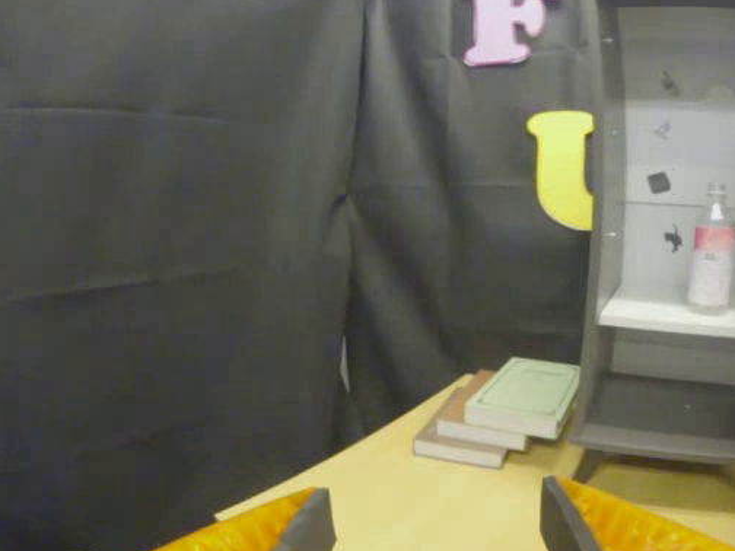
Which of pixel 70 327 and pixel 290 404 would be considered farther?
pixel 290 404

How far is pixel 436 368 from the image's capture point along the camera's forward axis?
4.318ft

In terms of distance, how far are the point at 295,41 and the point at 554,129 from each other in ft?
2.55

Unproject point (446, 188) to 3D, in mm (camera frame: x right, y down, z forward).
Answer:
(213, -267, 1226)

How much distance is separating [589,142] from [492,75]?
0.35m

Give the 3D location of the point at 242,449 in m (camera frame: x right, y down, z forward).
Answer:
(-0.357, 0.543, 1.176)

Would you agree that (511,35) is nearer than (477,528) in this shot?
No

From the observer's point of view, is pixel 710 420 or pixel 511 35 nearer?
pixel 710 420

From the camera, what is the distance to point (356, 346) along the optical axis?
4.717ft

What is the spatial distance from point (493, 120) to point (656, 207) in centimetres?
54.0

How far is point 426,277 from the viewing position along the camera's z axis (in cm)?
128.2

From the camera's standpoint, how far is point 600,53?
516 mm

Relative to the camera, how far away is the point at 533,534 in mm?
581

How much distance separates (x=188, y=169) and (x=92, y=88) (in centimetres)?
33.2

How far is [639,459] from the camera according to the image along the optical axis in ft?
2.35

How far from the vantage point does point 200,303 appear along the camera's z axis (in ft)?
3.54

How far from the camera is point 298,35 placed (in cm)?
117.5
